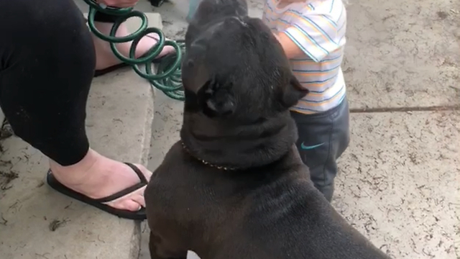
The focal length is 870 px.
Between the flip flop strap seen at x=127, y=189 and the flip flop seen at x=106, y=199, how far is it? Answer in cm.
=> 5
